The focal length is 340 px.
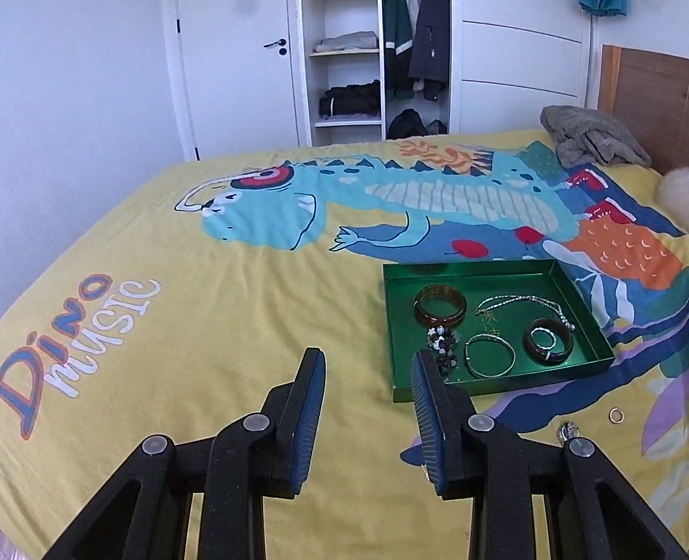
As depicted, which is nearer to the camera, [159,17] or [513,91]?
[513,91]

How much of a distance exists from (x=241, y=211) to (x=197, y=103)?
1.891 m

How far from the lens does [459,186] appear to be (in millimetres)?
802

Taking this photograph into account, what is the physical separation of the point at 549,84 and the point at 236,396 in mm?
1779

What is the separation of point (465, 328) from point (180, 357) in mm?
401

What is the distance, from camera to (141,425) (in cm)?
34.0

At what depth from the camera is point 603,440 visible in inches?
10.98

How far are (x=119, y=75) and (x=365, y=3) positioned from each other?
5.139ft

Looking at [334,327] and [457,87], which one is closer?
[334,327]

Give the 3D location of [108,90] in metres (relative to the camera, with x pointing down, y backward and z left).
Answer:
(-1.097, -1.436, 1.433)

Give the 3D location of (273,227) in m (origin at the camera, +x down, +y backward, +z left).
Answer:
(-0.107, -0.696, 0.149)

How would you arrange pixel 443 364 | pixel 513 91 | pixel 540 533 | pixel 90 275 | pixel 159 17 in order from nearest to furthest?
pixel 540 533, pixel 443 364, pixel 90 275, pixel 513 91, pixel 159 17

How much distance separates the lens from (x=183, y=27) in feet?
5.584

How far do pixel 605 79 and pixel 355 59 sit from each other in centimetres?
139.5

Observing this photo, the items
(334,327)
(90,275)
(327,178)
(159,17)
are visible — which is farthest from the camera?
(159,17)

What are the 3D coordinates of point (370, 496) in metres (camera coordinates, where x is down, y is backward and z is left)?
(0.215, -0.290, -0.022)

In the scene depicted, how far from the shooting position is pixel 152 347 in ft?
1.482

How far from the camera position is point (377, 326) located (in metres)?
0.464

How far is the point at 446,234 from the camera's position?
2.047 ft

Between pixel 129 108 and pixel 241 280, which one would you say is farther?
pixel 129 108

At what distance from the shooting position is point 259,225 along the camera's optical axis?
71.0 cm

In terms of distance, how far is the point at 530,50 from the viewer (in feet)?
3.791

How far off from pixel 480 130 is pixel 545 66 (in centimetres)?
49.2
